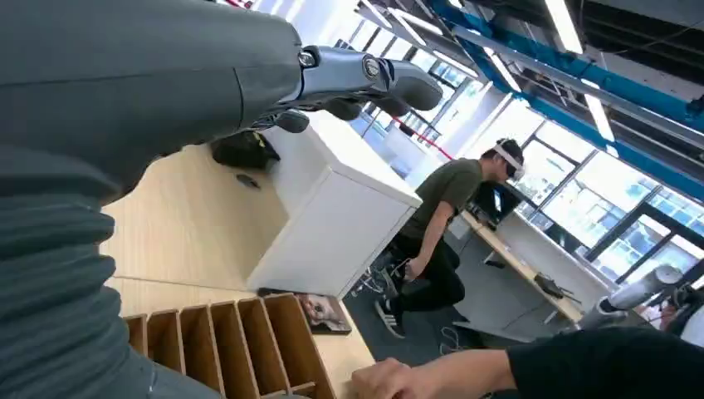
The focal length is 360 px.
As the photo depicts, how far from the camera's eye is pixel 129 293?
421 mm

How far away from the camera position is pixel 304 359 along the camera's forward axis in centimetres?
33.7

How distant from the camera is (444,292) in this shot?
77.29 inches

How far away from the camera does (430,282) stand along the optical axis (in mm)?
2001
